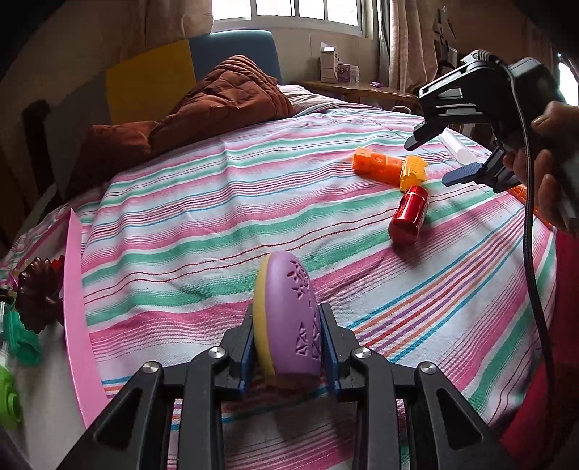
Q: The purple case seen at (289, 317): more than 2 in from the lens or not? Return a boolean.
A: true
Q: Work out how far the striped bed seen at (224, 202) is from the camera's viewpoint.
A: 8.2 in
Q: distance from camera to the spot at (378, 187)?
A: 8.7 in
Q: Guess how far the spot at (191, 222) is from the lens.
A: 7.3 in
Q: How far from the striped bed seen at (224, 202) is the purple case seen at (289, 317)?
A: 6.1 in
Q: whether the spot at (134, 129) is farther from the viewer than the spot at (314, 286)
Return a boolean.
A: true
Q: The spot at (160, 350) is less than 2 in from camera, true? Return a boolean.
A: false
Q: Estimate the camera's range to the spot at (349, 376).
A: 2.7 in
